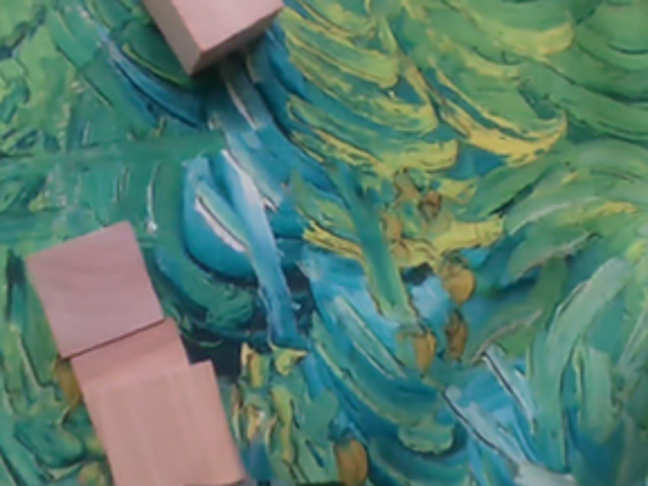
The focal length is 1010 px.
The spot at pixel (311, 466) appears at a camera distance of 32 centimeters.
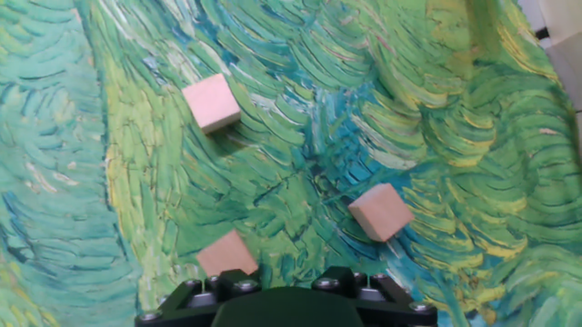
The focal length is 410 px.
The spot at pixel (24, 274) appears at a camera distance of 28 centimeters.
